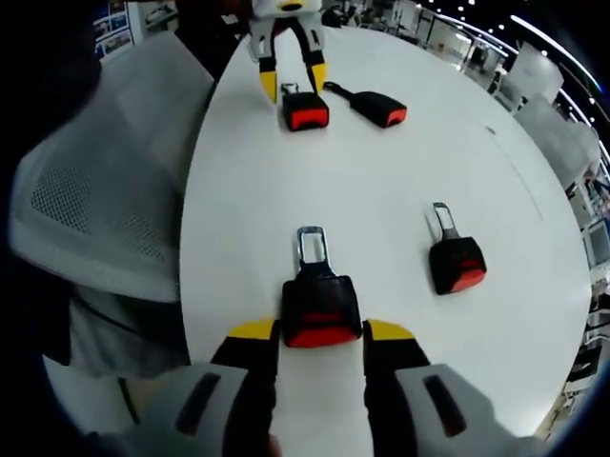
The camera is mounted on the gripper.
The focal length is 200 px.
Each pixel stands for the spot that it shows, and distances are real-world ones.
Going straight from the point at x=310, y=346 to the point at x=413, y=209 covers 150 mm.
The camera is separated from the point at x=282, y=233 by 161 mm.
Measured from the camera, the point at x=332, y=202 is 175 mm away.
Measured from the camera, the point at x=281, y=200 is 174 mm away.
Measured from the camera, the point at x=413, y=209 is 176 mm away.
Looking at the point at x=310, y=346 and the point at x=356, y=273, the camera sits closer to the point at x=310, y=346.
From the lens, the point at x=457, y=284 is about 127 mm away.
